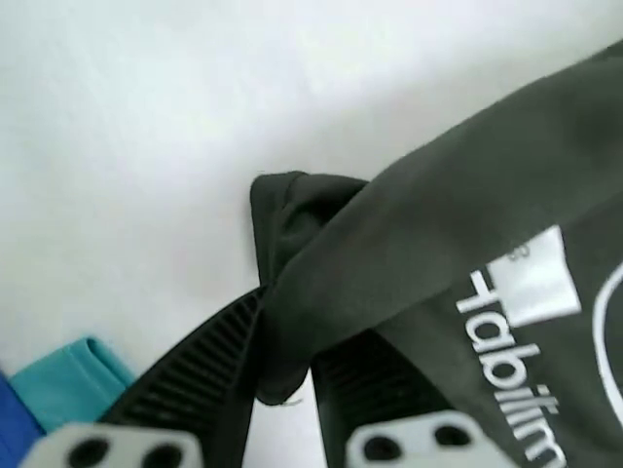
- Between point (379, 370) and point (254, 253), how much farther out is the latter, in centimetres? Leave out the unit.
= 7.1
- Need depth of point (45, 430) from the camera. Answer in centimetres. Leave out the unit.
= 18.0
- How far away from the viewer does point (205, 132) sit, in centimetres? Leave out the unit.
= 16.1
